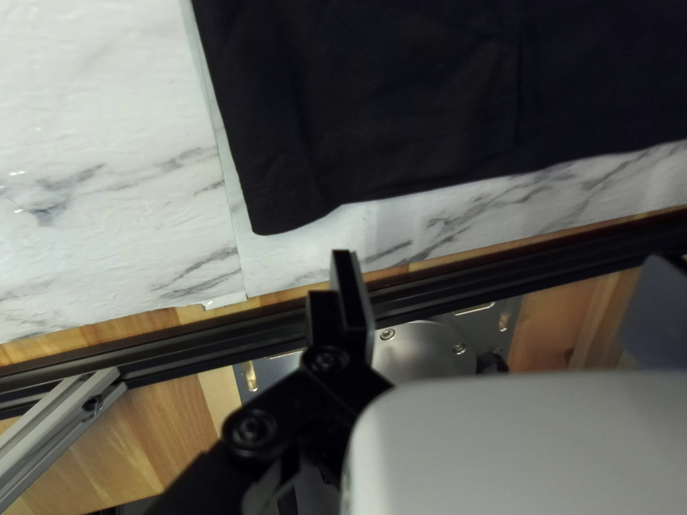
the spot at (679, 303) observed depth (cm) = 14.0
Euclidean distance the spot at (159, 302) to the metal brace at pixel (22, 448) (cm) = 8.9
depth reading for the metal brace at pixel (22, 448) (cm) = 21.2
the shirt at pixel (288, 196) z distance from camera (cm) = 21.8
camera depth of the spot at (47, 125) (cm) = 18.4
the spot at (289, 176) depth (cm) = 21.1
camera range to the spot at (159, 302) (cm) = 24.8
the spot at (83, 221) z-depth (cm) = 21.1
